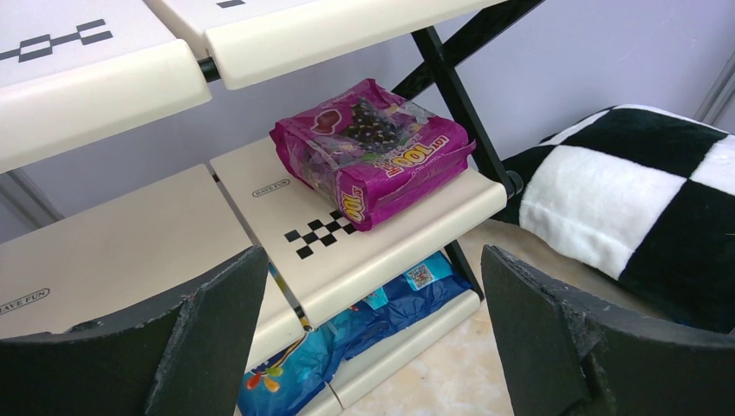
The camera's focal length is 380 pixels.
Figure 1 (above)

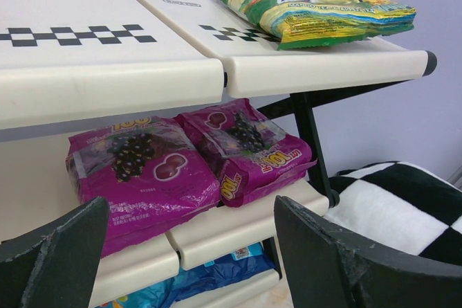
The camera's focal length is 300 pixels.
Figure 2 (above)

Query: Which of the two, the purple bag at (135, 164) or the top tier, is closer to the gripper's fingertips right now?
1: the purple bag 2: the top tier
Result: 2
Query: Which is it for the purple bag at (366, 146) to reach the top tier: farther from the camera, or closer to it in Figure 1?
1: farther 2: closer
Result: 2
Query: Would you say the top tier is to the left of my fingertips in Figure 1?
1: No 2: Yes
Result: 2
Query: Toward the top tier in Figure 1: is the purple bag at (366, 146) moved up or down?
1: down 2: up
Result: 2
